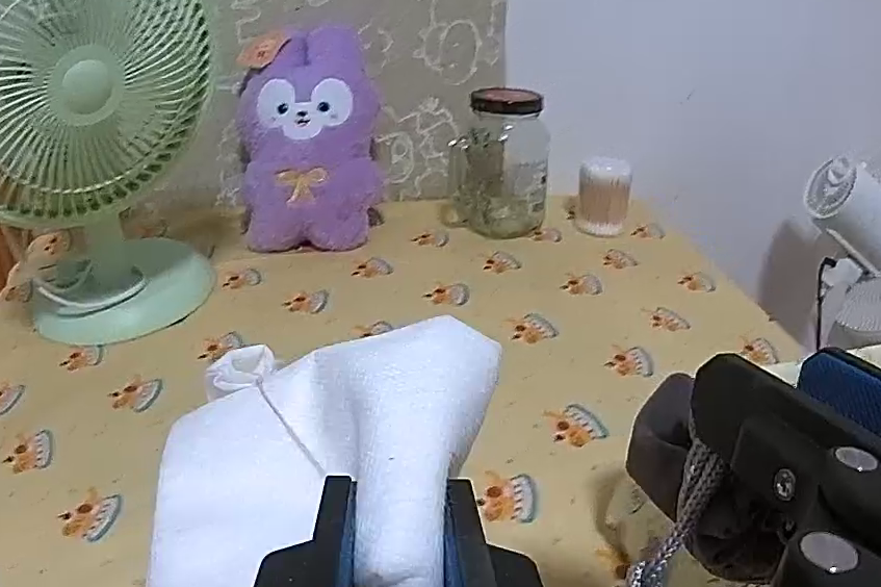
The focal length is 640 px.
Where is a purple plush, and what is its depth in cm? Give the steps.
Location: (310, 107)
Edges: (243, 142), (370, 136)
Span in the image = √((370 − 243)² + (142 − 136)²) = 127 px
Actual span ≈ 12.4 cm
Depth = focal length × actual span / span in the image = 640 × 12.4 / 127 = 62.5 cm
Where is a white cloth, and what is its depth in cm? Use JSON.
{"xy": [385, 412], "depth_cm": 11.7}
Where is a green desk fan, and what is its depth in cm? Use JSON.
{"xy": [68, 55], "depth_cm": 34.1}
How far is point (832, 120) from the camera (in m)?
0.735
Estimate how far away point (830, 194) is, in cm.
64.4
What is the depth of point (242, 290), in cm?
55.3
